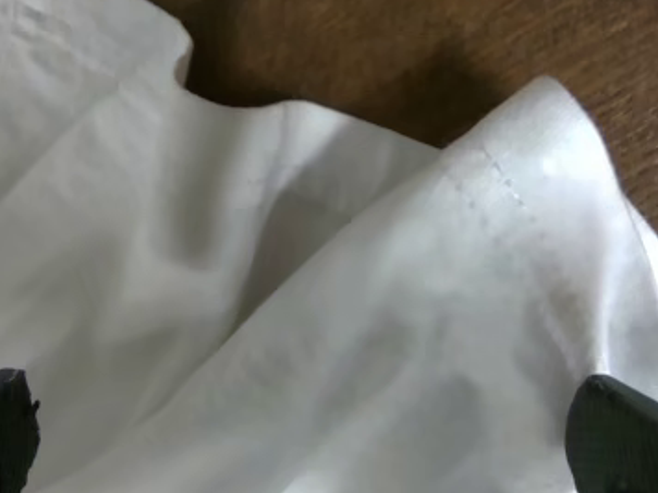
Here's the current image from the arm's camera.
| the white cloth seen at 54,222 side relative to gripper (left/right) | left |
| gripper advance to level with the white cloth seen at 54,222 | 65 mm |
